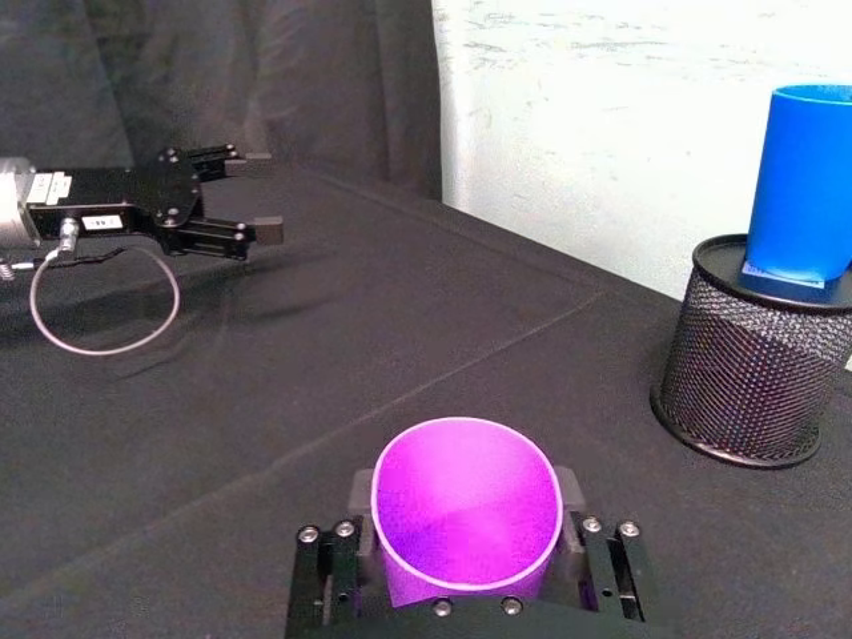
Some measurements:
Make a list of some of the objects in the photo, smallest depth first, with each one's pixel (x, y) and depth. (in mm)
- blue cup: [800, 229]; 241 mm
- black mesh pen holder: [754, 365]; 250 mm

